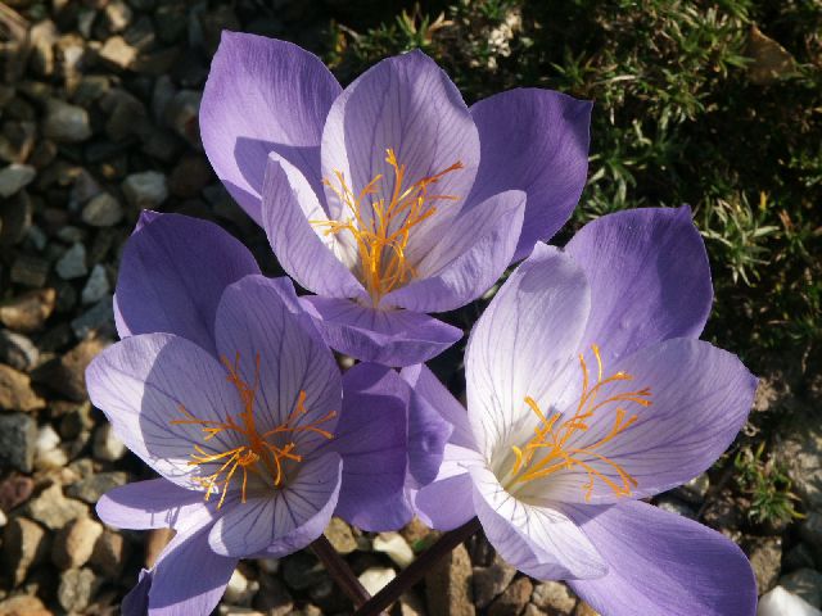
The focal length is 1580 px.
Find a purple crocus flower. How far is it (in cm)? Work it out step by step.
Pixel: (389, 186)
Opposite edges: (201, 125), (551, 232)
Apparent size = sqrt((551 - 201)^2 + (232 - 125)^2) = 366 px
Actual size ≈ 6.2 cm
Depth = focal length * actual size / apparent size = 1580 * 6.2 / 366 = 26.8 cm
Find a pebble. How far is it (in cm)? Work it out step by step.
Pixel: (76, 543)
Opposite edges: (57, 565), (95, 520)
Apparent size = sqrt((95 - 57)^2 + (565 - 520)^2) = 59 px
Actual size ≈ 1.3 cm
Depth = focal length * actual size / apparent size = 1580 * 1.3 / 59 = 34.8 cm
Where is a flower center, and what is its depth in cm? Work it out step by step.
Pixel: (251, 439)
Opposite edges: (194, 478), (335, 411)
Apparent size = sqrt((335 - 194)^2 + (478 - 411)^2) = 156 px
Actual size ≈ 2.6 cm
Depth = focal length * actual size / apparent size = 1580 * 2.6 / 156 = 26.3 cm
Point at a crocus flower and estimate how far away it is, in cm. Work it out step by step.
Pixel: (242, 413)
Opposite edges: (138, 229), (315, 537)
Apparent size = sqrt((315 - 138)^2 + (537 - 229)^2) = 355 px
Actual size ≈ 5.8 cm
Depth = focal length * actual size / apparent size = 1580 * 5.8 / 355 = 25.8 cm
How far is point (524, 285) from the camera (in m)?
0.248
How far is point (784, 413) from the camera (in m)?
0.350
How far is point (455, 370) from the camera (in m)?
0.346
